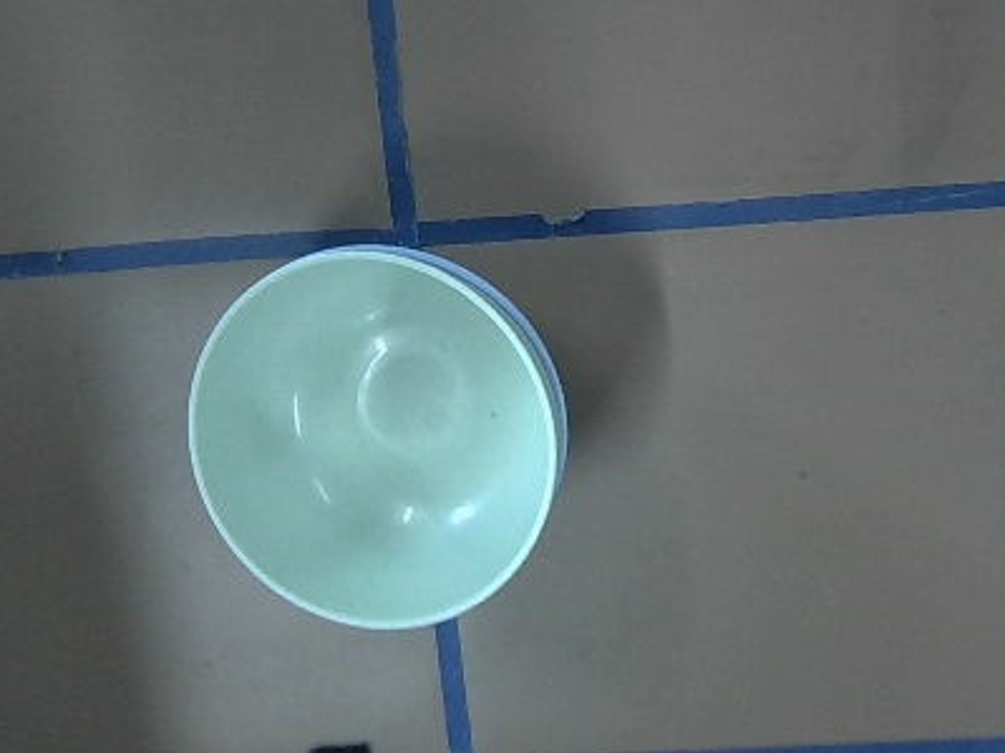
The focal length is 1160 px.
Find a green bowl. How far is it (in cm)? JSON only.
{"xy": [376, 404], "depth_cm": 46.1}
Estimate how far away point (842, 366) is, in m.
0.465
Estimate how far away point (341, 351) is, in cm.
45.1
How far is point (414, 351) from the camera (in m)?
0.456
